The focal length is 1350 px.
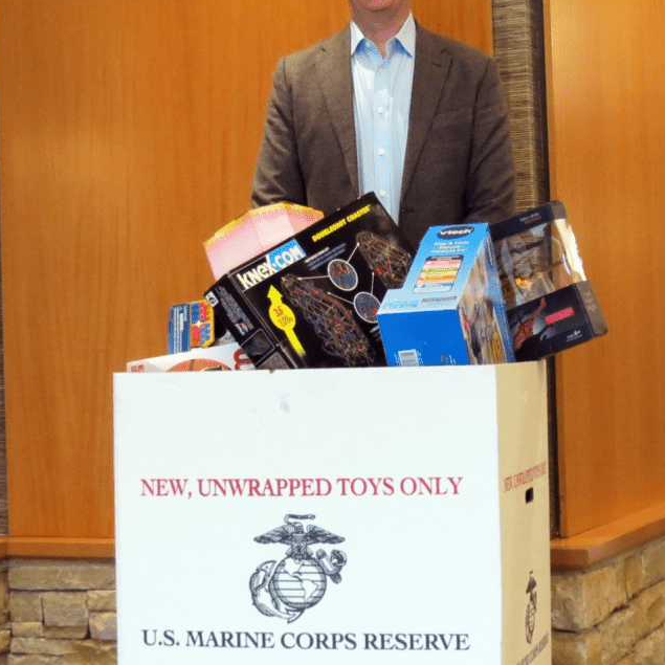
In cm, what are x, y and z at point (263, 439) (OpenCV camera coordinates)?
(-8, 12, 157)

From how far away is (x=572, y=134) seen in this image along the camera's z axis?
10.1 ft

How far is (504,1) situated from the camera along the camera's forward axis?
2952mm

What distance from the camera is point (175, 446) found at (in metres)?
1.61

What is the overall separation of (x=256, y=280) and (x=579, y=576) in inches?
61.8

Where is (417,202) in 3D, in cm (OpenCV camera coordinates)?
(16, -24, 251)

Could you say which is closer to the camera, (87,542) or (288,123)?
(288,123)

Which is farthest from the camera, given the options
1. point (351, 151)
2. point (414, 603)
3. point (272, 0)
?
point (272, 0)

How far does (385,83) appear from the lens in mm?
2543

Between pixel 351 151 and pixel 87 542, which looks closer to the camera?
pixel 351 151

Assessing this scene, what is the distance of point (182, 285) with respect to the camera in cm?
324

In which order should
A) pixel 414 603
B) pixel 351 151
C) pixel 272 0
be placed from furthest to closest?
1. pixel 272 0
2. pixel 351 151
3. pixel 414 603

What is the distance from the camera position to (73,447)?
3288 mm

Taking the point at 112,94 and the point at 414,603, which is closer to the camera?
the point at 414,603

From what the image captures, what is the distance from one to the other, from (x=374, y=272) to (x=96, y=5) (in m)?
1.92

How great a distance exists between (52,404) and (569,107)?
1.43m

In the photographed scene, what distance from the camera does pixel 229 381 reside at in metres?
1.58

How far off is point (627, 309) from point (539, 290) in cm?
179

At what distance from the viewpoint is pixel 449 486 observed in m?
1.52

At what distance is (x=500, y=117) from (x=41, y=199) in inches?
51.1

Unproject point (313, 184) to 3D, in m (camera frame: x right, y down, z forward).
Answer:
(-0.04, -0.28, 2.58)

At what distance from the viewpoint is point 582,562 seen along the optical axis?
2891 millimetres

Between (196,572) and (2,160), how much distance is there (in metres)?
2.00
